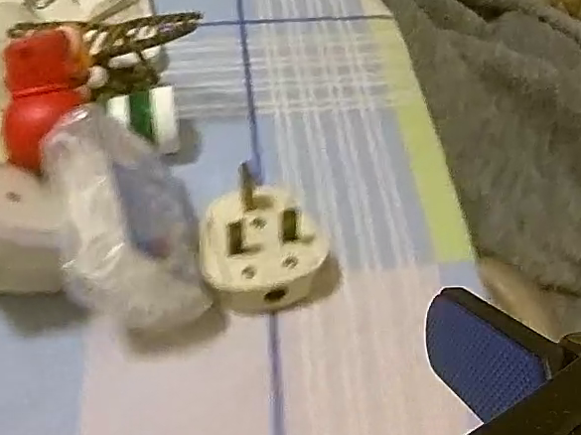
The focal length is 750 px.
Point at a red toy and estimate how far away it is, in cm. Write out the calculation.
Location: (48, 67)
Endpoints: (11, 99), (86, 100)
Size in the image = √((86 − 11)² + (100 − 99)²) = 75 px
Real size ≈ 3.5 cm
Distance from the camera = focal length × real size ÷ size in the image = 750 × 3.5 ÷ 75 = 35.0 cm
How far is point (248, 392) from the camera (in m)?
0.271
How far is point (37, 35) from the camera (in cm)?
34.3
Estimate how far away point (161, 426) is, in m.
0.263
